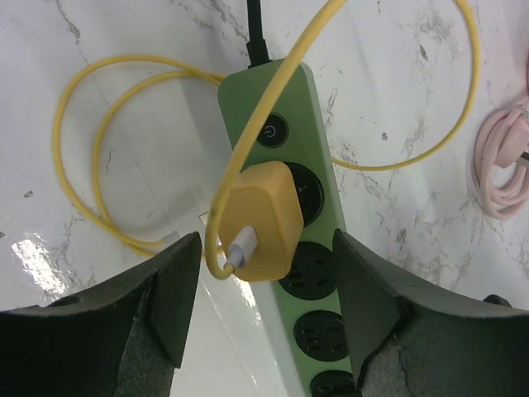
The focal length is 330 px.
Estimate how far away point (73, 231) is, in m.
0.166
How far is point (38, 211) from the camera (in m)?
0.159
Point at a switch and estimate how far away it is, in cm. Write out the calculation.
Position in the image: (272, 131)
Edge pixels: (267, 146), (282, 117)
Apparent size = √((282 − 267)² + (146 − 117)²) = 33 px
Real size ≈ 1.6 cm
Depth = focal length × real size / apparent size = 330 × 1.6 / 33 = 16.0 cm
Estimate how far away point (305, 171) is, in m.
0.162
